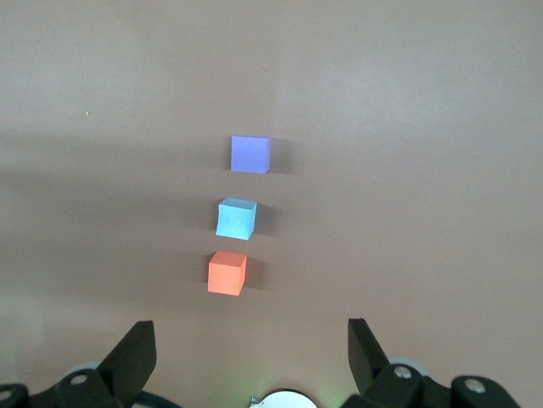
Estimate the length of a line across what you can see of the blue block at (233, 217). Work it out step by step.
Physical span: about 6.5 cm
Endpoints: (219, 215), (254, 221)
Span in the image = sqrt((254 - 219)^2 + (221 - 215)^2) = 36 px
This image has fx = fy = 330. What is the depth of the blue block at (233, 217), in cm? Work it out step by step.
Depth = focal length * physical span / span in the image = 330 * 6.5 / 36 = 59.6 cm
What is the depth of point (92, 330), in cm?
78.5
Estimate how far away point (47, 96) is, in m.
0.65
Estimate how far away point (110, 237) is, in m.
0.71
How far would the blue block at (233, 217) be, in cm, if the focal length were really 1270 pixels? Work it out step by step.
Depth = focal length * physical span / span in the image = 1270 * 6.5 / 36 = 229.3 cm
